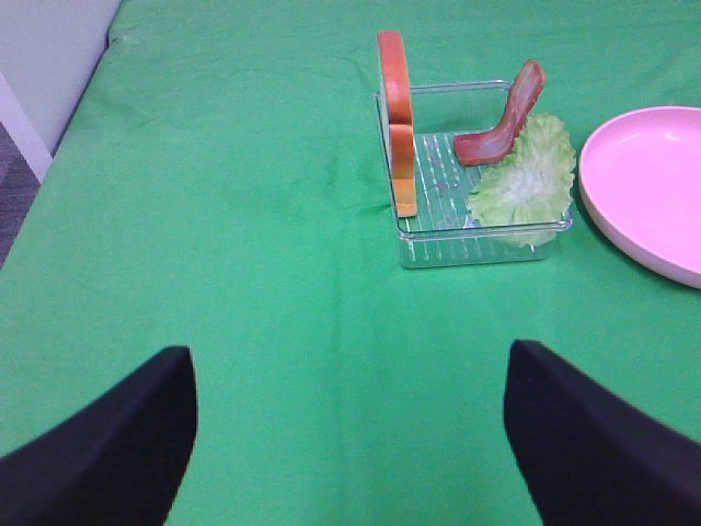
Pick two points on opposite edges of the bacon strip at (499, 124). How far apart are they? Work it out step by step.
Real span ≈ 10.6 cm
Edge pixels: (462, 165), (546, 76)
Span in pixels = sqrt((546 - 462)^2 + (165 - 76)^2) = 122 px
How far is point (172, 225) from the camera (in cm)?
48.4
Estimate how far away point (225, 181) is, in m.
0.52
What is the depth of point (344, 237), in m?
0.47
